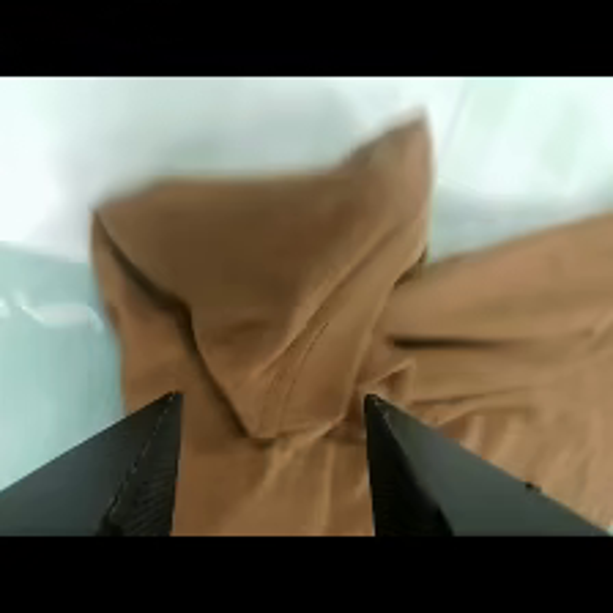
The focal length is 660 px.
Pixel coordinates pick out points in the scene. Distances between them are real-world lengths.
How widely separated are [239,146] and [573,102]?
22.6cm

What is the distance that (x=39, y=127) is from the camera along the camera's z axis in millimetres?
210

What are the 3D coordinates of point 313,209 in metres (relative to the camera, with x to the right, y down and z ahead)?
(0.012, -0.046, 0.281)

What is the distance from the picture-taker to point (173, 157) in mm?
240

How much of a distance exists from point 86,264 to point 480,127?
214 millimetres

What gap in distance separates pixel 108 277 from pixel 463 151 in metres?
0.20

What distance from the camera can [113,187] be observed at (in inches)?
9.06

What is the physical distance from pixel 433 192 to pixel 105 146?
6.73 inches

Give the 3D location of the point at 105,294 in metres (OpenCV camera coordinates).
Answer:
(-0.065, -0.008, 0.238)

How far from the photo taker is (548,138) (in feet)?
1.22

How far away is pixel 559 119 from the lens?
1.226 feet

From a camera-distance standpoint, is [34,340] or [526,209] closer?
[34,340]

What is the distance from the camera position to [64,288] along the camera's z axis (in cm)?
22.9

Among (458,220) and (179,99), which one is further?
(458,220)

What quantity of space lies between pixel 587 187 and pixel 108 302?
313 mm

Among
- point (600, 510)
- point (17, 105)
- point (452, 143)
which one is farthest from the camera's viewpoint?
point (600, 510)

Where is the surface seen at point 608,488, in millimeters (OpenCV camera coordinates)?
(265, 141, 540)

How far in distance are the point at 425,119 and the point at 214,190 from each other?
0.12m

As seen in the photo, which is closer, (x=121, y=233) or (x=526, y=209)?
(x=121, y=233)

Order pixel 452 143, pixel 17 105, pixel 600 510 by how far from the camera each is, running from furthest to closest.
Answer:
pixel 600 510 > pixel 452 143 > pixel 17 105

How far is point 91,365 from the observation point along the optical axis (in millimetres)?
243

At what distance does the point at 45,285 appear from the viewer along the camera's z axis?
0.739ft

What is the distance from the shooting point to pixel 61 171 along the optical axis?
0.22 metres
